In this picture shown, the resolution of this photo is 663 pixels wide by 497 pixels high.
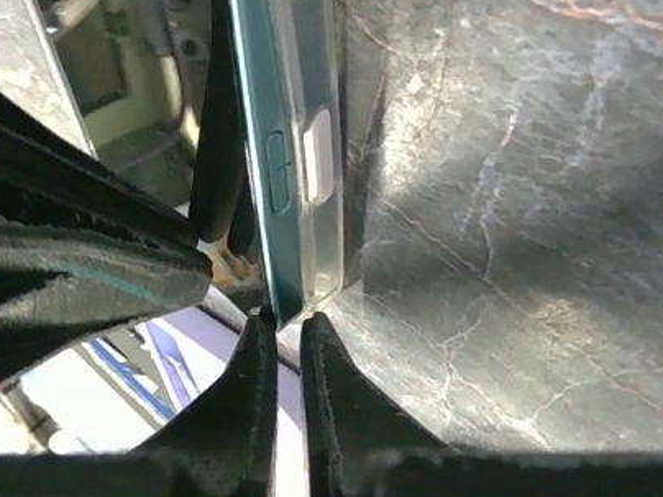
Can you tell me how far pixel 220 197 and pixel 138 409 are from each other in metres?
0.270

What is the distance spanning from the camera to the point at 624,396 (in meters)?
0.112

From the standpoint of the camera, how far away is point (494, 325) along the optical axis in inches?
4.78

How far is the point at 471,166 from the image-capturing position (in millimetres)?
99

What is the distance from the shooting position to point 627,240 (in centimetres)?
9.0

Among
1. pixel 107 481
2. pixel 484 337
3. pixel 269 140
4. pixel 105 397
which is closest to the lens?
pixel 107 481

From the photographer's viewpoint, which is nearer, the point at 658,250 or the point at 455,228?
the point at 658,250

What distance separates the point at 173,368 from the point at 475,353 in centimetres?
14.4

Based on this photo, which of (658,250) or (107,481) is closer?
(107,481)

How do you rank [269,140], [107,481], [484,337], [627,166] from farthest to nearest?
[484,337], [269,140], [627,166], [107,481]

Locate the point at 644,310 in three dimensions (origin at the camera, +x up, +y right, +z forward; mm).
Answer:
(-8, 42, 97)

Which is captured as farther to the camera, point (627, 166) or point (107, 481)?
point (627, 166)

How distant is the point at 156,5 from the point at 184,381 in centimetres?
15.9

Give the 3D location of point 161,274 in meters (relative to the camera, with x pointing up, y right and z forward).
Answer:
(-0.005, -0.030, 0.124)

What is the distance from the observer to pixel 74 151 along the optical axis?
11.7cm

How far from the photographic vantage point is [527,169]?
0.093 metres

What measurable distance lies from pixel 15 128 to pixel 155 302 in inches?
1.62

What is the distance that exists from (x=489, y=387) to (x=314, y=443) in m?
0.062

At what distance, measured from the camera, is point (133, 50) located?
138 millimetres

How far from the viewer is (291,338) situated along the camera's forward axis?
175 millimetres

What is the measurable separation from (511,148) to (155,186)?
10.4 centimetres

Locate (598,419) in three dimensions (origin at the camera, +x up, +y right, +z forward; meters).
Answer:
(-0.029, 0.045, 0.121)

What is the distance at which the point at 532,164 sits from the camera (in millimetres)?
92
